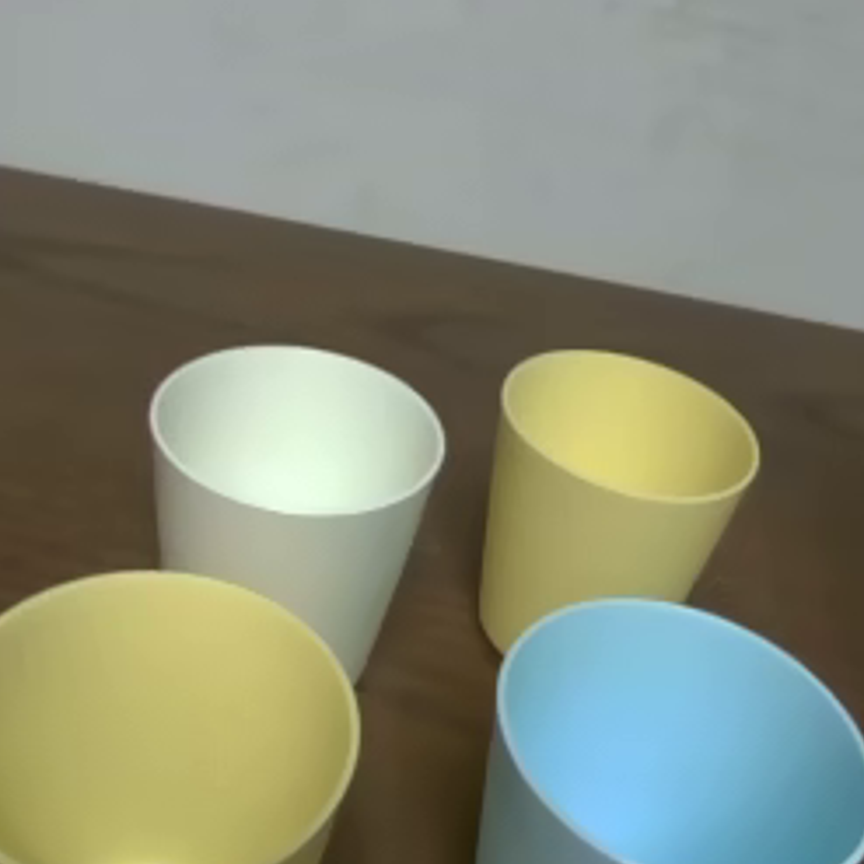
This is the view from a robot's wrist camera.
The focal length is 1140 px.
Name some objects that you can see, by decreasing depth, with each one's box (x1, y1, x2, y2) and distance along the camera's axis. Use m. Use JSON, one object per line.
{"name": "yellow cup", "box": [479, 350, 759, 651], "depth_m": 0.362}
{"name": "white cup", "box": [150, 346, 444, 679], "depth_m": 0.345}

